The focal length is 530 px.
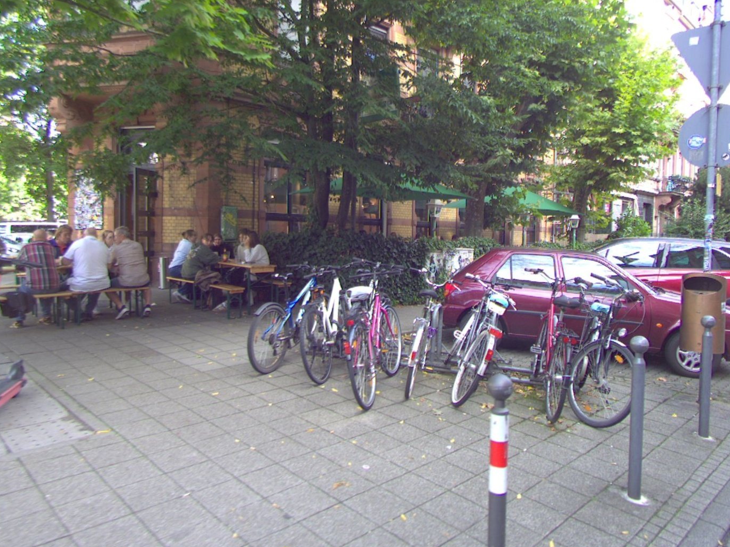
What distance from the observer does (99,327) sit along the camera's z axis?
7.08m

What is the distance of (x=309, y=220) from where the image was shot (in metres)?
10.0

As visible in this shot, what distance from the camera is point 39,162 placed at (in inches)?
1173

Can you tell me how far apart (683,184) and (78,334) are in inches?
1417

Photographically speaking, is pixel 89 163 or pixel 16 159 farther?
pixel 16 159

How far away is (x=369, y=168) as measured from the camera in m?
7.45

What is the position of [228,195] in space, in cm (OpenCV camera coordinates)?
(-316, -174, 1213)

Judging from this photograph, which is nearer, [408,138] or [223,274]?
[408,138]

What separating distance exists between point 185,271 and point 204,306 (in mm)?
674

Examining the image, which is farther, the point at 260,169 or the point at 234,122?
the point at 260,169

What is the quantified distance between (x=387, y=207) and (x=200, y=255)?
572cm

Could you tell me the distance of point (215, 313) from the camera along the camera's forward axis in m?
8.39

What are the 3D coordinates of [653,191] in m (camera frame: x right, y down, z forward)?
(17.25, -4.76, 31.87)

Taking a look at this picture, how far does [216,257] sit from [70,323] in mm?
2567

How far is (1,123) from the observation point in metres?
32.4

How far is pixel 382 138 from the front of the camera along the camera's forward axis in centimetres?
934

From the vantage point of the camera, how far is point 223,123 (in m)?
6.47

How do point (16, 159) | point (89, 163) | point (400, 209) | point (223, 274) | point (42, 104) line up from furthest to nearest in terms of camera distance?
point (16, 159) → point (400, 209) → point (223, 274) → point (89, 163) → point (42, 104)

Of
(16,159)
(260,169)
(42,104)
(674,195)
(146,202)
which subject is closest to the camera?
(42,104)

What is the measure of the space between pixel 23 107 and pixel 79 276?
224 cm

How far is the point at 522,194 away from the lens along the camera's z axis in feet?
50.5

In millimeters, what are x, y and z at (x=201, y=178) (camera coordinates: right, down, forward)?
(-3701, -2064, 11831)

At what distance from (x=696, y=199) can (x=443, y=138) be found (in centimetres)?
3162
